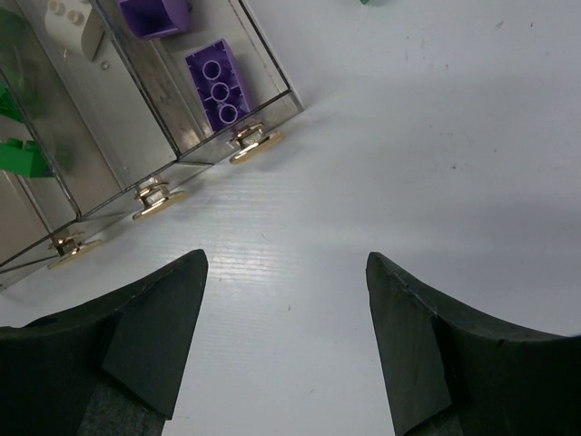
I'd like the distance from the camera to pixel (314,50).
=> about 259 mm
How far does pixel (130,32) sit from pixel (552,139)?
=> about 299 mm
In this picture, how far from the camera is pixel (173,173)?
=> about 238 mm
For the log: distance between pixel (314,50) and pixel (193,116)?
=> about 103 mm
